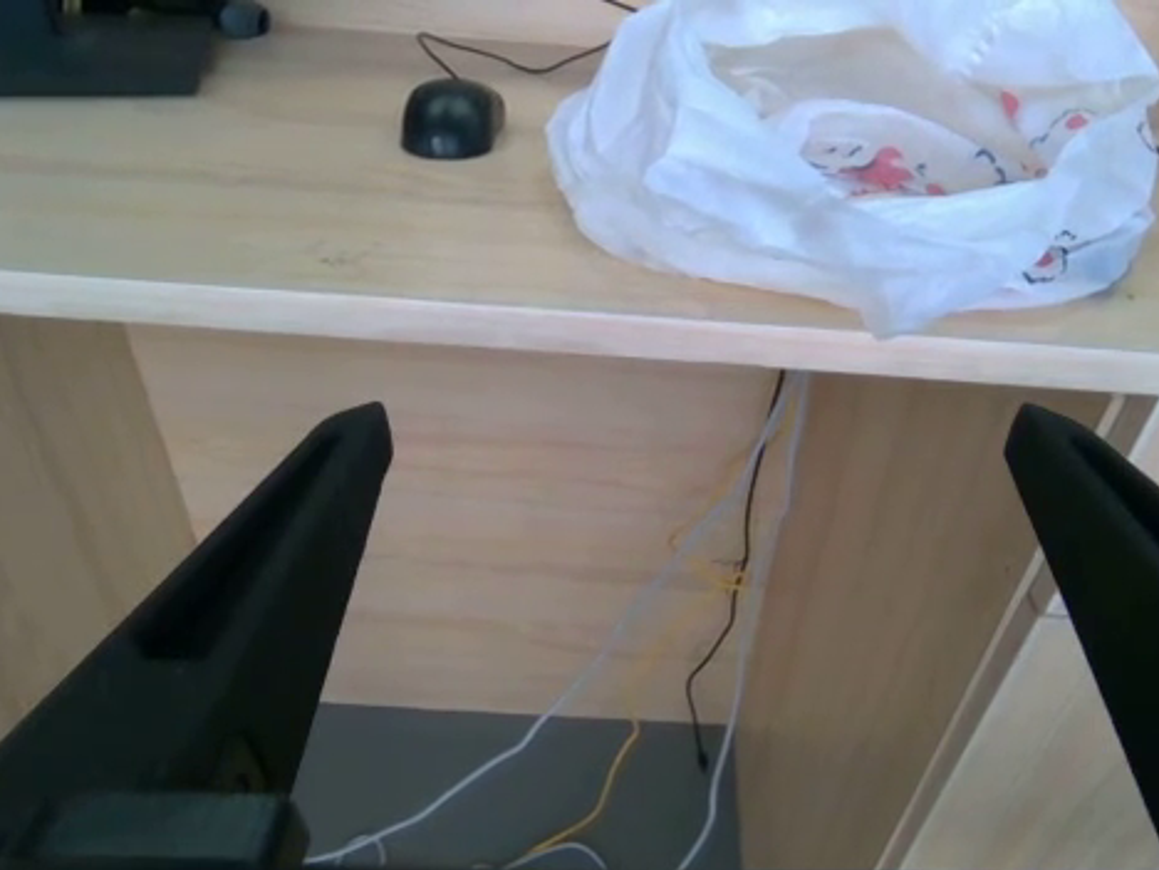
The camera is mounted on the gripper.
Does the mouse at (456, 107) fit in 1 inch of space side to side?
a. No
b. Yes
a. No
